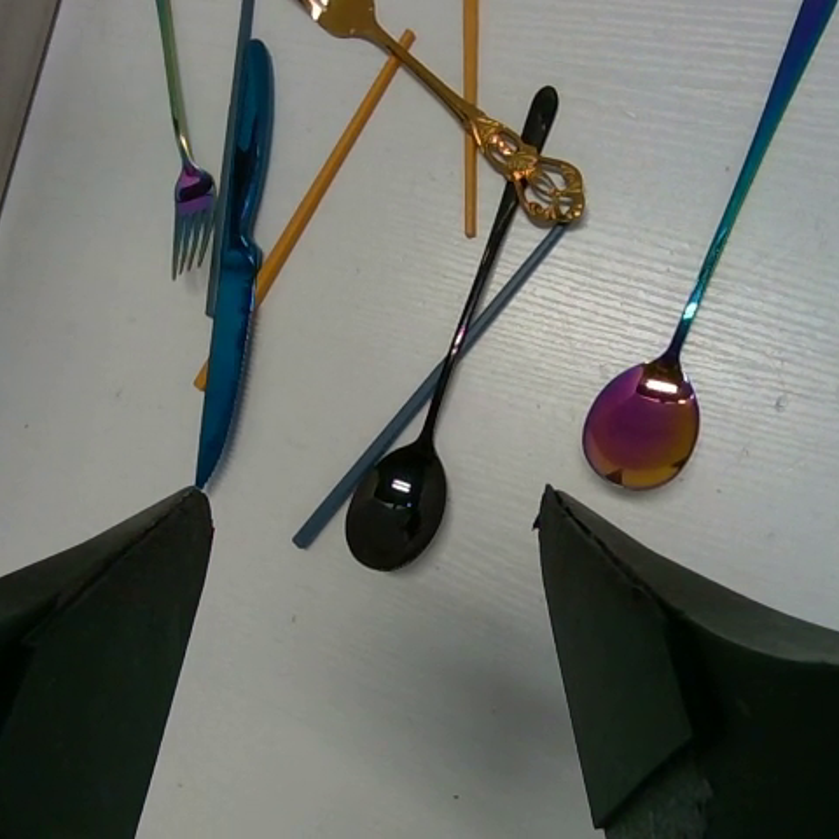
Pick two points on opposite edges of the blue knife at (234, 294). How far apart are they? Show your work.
True size: about 20.4 cm
Endpoints: (218, 465), (258, 41)
Size in pixels = sqrt((258 - 218)^2 + (465 - 41)^2) = 426 px
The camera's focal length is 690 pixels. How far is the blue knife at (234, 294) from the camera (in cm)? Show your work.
Distance from the camera = focal length * true size / size in pixels = 690 * 20.4 / 426 = 33.0 cm
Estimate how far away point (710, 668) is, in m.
0.068
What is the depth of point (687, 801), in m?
0.074
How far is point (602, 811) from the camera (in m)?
0.103
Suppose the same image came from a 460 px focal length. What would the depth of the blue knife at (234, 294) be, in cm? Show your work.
Distance from the camera = focal length * true size / size in pixels = 460 * 20.4 / 426 = 22.0 cm
